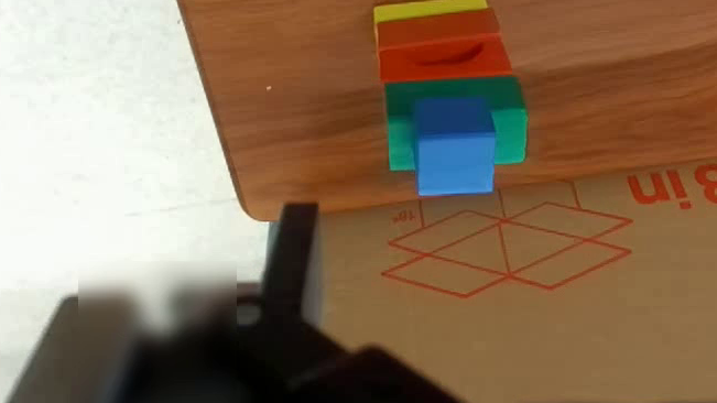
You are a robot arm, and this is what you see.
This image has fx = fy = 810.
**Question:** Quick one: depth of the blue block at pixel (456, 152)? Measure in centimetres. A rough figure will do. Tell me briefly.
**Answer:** About 32 centimeters from the camera.

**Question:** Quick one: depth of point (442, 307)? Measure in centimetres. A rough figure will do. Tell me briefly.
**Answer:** About 46 centimeters from the camera.

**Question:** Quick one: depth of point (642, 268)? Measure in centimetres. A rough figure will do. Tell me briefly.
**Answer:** About 46 centimeters from the camera.

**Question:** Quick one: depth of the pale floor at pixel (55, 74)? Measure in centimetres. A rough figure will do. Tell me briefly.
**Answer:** About 131 centimeters from the camera.

